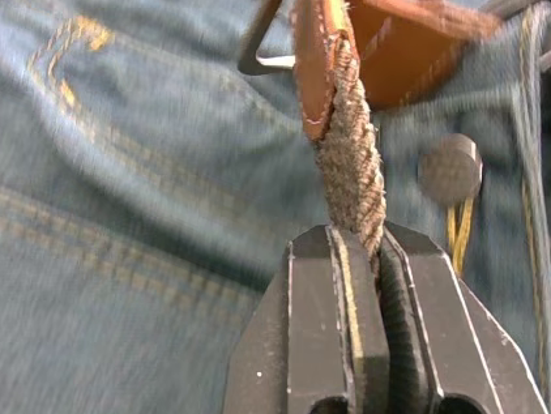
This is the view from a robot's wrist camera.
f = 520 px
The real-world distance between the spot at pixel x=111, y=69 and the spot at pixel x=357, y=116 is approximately 13.6 cm.
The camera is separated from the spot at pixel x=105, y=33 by 20.9 cm.
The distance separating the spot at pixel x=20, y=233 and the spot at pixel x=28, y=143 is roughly 3.4 cm.
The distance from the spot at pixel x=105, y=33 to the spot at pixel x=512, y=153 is 16.5 cm.
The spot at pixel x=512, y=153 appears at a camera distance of 10.6 cm.
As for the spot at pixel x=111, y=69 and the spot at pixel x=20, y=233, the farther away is the spot at pixel x=111, y=69.
